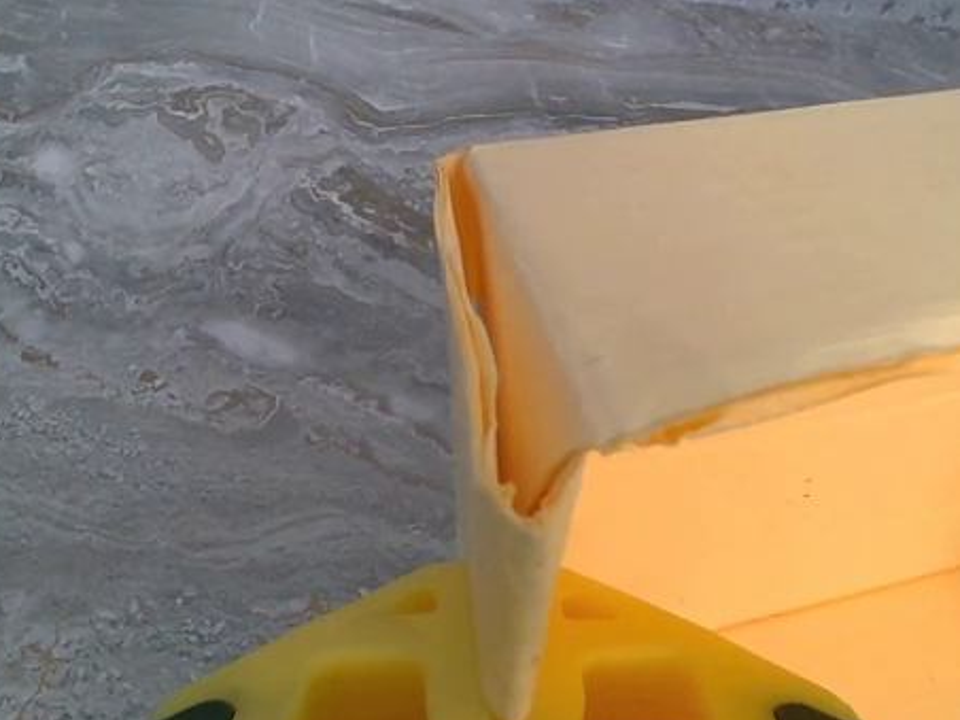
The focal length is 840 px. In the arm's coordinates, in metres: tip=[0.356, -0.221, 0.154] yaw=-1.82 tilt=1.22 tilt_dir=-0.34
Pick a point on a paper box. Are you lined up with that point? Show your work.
Paper box: pixel (808, 372)
Going straight down, the gripper lands at: (502, 618)
Gap right in the image ≈ 0.009 m
Gap up in the image ≈ -0.003 m
Image right, in the arm's axes = (cos(yaw), sin(yaw)) = (cos(-1.82), sin(-1.82)) = (-0.247, -0.969)
Image up, in the arm's axes = (-sin(yaw), cos(yaw)) = (0.969, -0.247)
Move = gap right × image right + gap up × image up = 0.009 × (-0.247, -0.969) + (-0.003) × (0.969, -0.247) = (-0.005, -0.008) m
New position = tip + move = (0.356, -0.221) + (-0.005, -0.008) = (0.351, -0.229) m
Length of the move = √((-0.005)² + (-0.008)²) = 0.009 m
Lined up (within 0.02 m)? 0.009 < 0.02, so yes
